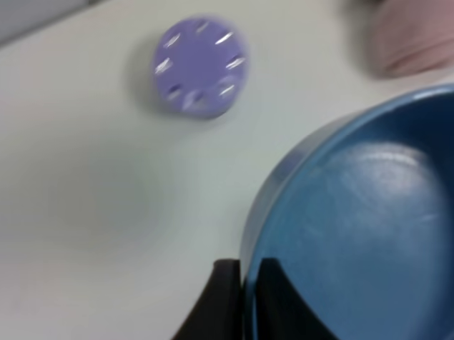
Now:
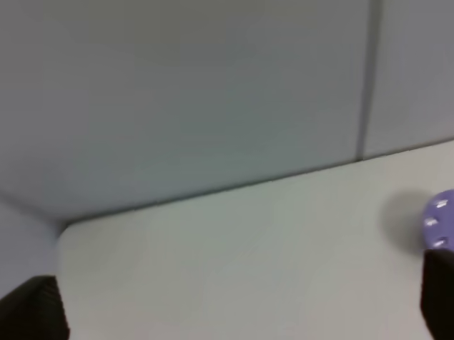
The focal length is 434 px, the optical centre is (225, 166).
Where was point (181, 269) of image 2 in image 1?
out of view
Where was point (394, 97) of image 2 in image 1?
out of view
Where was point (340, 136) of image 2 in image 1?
out of view
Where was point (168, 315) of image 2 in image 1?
out of view
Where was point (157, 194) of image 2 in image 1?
out of view
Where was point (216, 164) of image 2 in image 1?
out of view
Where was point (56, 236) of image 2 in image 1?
out of view
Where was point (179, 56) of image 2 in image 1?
out of view
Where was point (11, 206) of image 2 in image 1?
out of view
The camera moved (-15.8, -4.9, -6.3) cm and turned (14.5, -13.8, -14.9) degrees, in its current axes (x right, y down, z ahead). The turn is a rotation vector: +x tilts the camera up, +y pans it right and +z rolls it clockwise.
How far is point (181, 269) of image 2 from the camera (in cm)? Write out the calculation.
Same point in image 1: out of view, so can't triangulate
Depth ≈ 51.5 cm
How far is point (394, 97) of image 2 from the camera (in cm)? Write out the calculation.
Same point in image 1: out of view, so can't triangulate
Depth ≈ 40.4 cm
